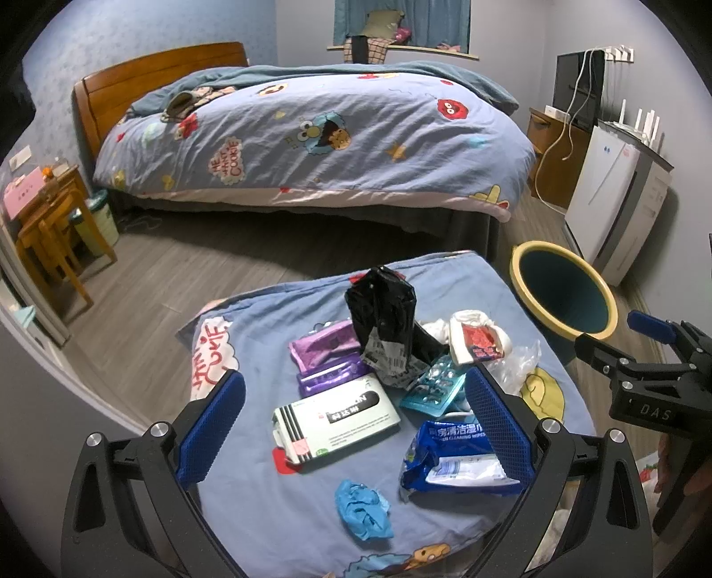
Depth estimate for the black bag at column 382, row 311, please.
approx. 0.273 metres
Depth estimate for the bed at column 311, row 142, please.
approx. 0.620 metres
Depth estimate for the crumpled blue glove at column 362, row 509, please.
approx. 0.201 metres
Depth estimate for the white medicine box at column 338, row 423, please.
approx. 0.275 metres
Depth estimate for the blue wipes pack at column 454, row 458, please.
approx. 0.219 metres
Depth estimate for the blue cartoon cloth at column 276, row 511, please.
approx. 0.212 metres
